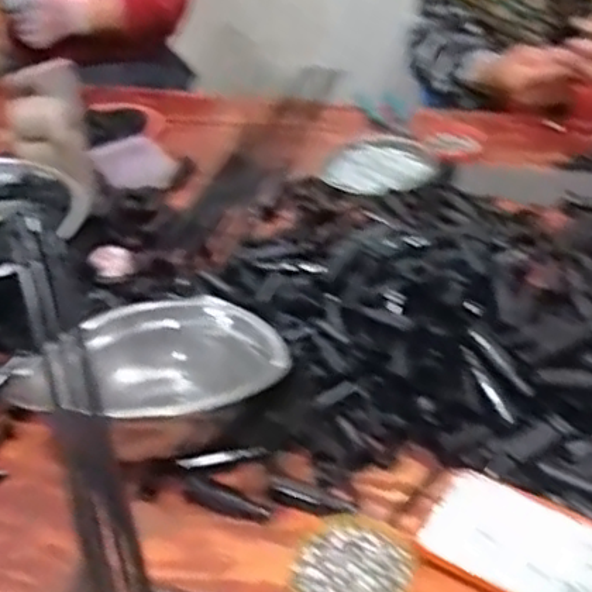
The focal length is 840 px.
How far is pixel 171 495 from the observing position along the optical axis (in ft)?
2.073

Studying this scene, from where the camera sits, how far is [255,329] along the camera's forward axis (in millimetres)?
679

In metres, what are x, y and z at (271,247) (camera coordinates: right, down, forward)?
(-0.025, -0.049, 0.851)

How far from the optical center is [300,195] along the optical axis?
983 mm

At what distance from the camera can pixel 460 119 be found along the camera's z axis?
1144 millimetres

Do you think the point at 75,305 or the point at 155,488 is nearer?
the point at 155,488

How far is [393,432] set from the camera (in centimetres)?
66.4

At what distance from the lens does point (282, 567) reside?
22.64 inches

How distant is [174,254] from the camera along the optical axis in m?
0.900

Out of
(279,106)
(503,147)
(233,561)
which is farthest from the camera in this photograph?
(279,106)

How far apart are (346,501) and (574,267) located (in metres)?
0.348

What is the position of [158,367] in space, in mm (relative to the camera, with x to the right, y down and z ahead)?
(-119, 61, 718)

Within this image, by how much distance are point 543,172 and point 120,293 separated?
19.72 inches

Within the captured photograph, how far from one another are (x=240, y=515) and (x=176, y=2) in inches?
46.98

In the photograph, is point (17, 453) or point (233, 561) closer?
point (233, 561)

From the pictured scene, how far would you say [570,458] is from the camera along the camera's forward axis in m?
0.616

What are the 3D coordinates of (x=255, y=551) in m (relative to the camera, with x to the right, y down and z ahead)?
(-0.028, 0.180, 0.587)

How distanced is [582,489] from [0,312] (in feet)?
1.792

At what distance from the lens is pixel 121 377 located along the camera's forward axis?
0.724m

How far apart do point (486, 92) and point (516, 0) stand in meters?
0.164

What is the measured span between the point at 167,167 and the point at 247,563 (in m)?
0.658

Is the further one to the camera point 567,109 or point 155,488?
point 567,109

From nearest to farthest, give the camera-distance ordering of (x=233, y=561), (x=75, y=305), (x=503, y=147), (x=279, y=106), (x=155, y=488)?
(x=233, y=561)
(x=155, y=488)
(x=75, y=305)
(x=503, y=147)
(x=279, y=106)
